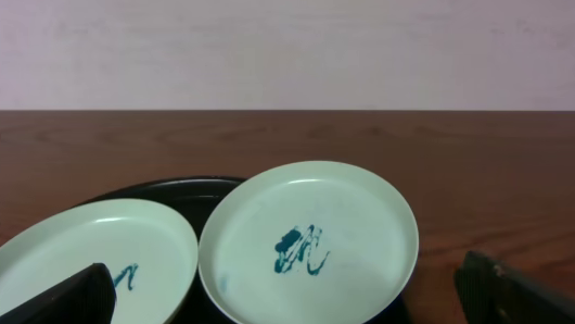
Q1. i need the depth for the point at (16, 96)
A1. approx. 0.630 m

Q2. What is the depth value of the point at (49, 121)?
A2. approx. 0.600 m

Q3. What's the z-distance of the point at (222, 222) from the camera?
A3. approx. 0.339 m

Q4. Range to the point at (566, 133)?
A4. approx. 0.544 m

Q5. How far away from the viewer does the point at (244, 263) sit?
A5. approx. 0.307 m

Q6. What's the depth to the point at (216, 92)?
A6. approx. 0.611 m

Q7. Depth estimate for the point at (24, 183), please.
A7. approx. 0.439 m

